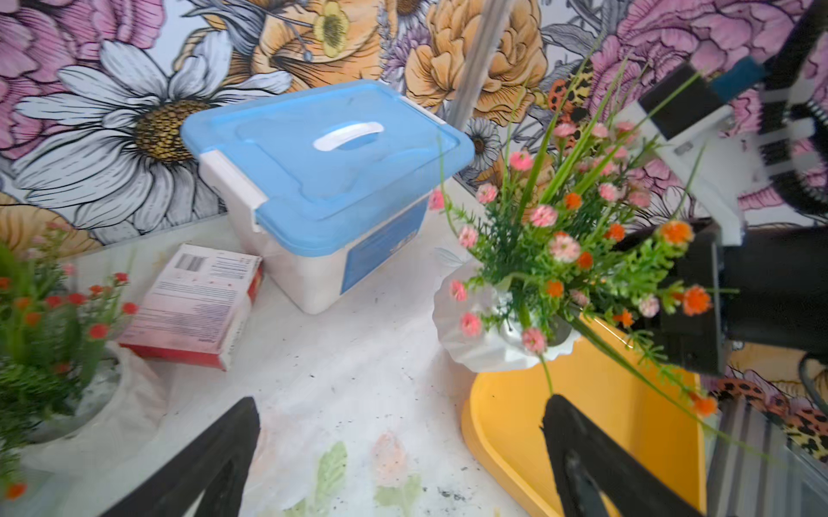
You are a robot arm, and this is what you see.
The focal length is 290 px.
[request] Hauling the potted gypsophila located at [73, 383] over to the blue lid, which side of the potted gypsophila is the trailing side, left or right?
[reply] left
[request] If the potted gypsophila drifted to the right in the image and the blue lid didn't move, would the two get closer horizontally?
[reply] yes
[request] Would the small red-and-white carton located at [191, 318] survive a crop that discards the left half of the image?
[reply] no
